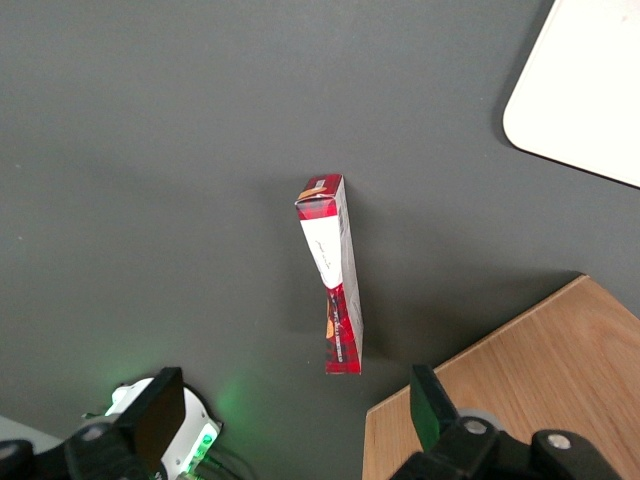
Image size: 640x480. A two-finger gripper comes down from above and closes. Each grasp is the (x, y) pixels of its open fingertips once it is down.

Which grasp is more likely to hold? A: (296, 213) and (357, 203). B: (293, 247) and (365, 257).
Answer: B

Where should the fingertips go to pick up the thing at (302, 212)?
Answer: [[320, 285], [356, 282]]

